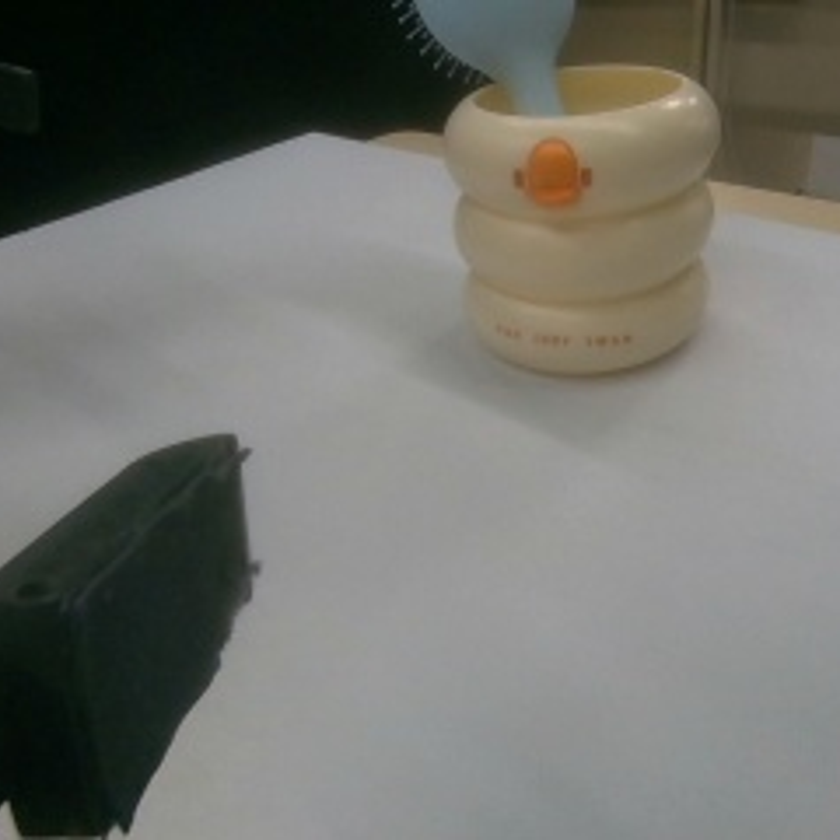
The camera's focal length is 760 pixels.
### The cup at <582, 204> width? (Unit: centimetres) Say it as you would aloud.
ten centimetres

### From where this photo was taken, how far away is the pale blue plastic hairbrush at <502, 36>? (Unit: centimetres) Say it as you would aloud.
twenty-eight centimetres

